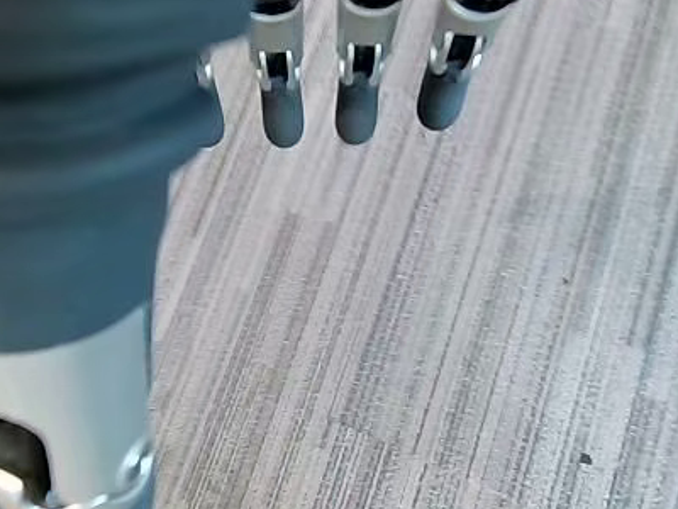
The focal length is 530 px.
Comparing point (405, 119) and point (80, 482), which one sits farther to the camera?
point (405, 119)

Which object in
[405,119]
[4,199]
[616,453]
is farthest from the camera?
[405,119]

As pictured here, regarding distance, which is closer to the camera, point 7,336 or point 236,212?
point 7,336

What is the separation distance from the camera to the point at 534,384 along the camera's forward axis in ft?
2.089

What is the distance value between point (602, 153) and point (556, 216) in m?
0.090

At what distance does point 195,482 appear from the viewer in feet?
2.463

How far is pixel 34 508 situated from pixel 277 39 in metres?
0.104

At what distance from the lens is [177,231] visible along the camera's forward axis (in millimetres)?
898

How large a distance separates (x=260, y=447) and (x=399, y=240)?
34.0cm

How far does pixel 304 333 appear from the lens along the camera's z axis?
754 mm

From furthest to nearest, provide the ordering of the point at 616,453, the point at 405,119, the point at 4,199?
the point at 405,119, the point at 616,453, the point at 4,199

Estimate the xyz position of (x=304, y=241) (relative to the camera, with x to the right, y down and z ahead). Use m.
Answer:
(-0.052, -0.019, 0.797)

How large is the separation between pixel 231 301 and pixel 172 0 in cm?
79.0

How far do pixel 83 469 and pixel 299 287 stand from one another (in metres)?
0.717

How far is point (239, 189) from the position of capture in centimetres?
87.1

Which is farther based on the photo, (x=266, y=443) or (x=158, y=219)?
(x=266, y=443)

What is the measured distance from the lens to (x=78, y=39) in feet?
0.128

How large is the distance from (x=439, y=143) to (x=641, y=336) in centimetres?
32.6

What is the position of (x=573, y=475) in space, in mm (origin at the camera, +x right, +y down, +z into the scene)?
(238, 228, 602)

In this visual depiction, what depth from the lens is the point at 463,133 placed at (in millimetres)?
749

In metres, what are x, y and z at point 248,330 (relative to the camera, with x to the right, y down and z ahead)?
(-0.135, 0.114, 0.788)

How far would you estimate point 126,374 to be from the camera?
2.32 inches

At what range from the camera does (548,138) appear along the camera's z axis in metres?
0.707
